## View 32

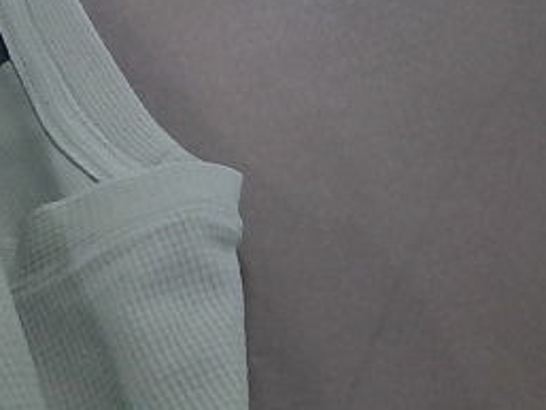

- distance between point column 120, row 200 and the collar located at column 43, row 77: 6 centimeters.
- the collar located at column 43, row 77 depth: 28 centimeters.
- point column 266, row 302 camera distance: 26 centimeters.
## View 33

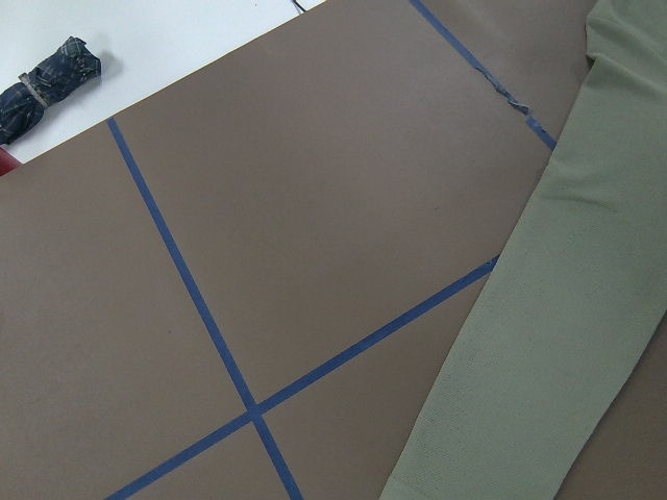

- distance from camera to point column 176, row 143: 57 centimeters.
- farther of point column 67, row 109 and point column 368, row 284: Point column 67, row 109.
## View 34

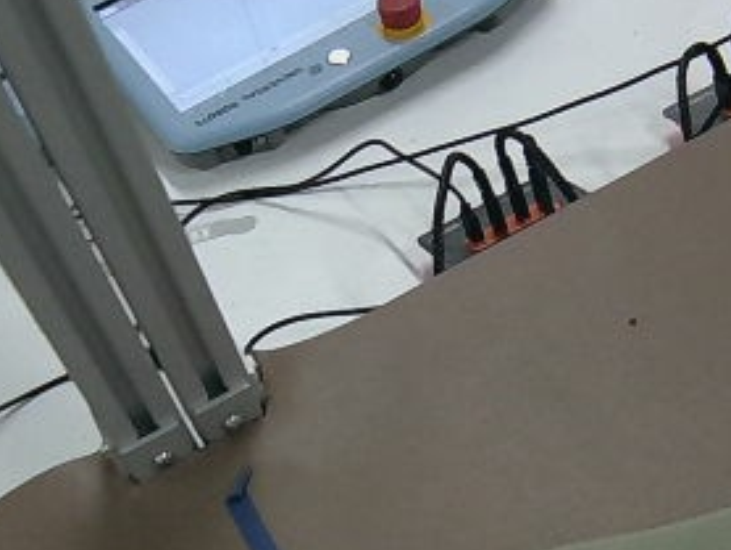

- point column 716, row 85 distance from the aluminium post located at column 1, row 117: 45 centimeters.
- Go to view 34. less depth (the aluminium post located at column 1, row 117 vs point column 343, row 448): The aluminium post located at column 1, row 117.
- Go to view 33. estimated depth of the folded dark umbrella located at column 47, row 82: 73 centimeters.
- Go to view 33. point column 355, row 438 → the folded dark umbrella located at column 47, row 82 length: 69 centimeters.
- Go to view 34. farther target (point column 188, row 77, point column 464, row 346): Point column 188, row 77.
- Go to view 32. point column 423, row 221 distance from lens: 27 centimeters.
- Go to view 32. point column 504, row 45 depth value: 29 centimeters.
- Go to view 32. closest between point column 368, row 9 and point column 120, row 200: Point column 120, row 200.
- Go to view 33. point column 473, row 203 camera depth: 50 centimeters.
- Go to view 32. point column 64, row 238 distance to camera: 24 centimeters.
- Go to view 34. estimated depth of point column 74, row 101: 40 centimeters.
